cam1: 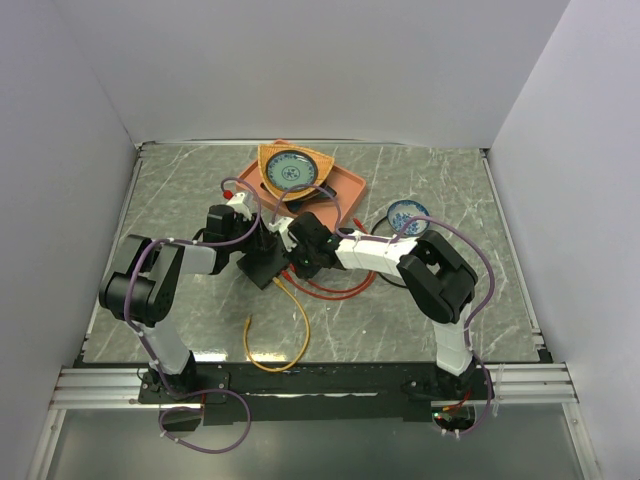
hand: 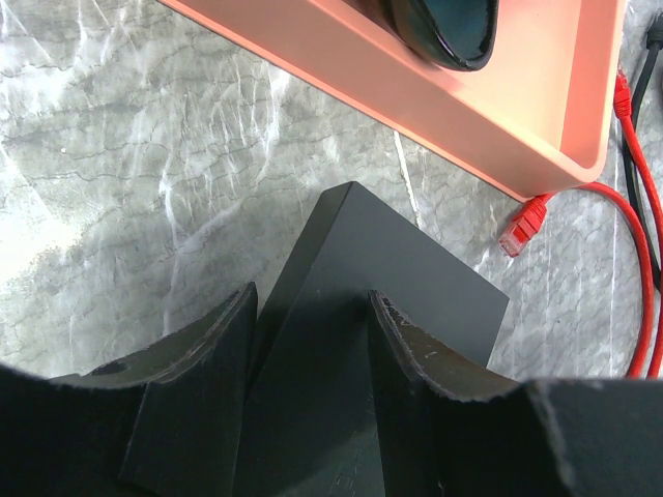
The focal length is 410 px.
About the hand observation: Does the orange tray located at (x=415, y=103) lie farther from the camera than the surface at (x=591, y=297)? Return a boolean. false
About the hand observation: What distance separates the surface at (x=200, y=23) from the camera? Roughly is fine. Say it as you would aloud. one hundred fifty millimetres
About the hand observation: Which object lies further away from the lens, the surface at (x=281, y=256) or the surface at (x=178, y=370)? the surface at (x=281, y=256)
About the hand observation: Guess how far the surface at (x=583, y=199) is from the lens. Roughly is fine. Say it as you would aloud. two hundred sixty-eight millimetres
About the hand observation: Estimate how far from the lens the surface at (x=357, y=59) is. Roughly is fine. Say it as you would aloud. one hundred fifty-three millimetres
